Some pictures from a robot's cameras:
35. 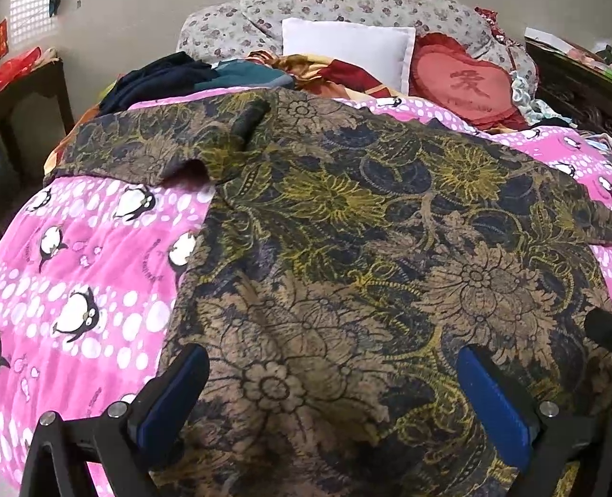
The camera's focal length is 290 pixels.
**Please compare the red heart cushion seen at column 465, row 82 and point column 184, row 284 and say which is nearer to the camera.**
point column 184, row 284

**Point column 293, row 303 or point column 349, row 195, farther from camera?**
point column 349, row 195

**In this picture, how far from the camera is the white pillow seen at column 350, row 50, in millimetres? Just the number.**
683

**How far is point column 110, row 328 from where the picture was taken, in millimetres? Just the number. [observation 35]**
173

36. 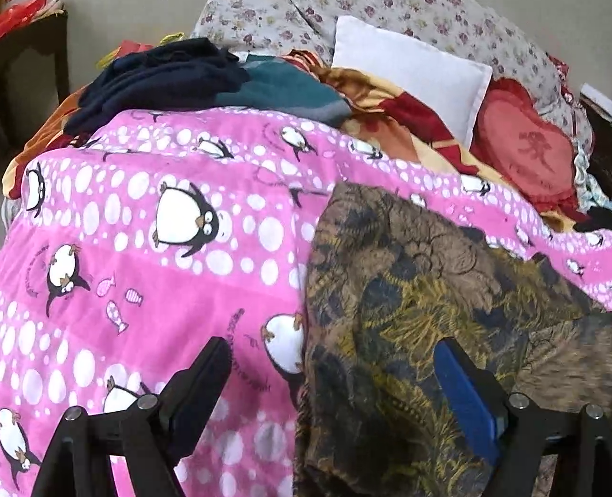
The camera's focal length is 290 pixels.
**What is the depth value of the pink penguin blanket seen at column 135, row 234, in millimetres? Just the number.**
185

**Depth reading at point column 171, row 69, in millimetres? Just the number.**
318

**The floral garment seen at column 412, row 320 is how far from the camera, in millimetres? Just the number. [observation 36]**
170

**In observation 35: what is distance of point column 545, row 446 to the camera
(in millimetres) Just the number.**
40

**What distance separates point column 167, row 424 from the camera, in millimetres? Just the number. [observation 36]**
65

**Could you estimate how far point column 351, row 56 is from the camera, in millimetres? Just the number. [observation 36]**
555

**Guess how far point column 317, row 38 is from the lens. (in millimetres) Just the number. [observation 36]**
589

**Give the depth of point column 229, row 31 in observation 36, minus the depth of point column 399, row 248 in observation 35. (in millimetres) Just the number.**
342

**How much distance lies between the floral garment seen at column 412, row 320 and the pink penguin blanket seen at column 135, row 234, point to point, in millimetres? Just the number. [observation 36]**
197

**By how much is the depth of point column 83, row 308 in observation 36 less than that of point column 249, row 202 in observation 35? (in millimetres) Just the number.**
83

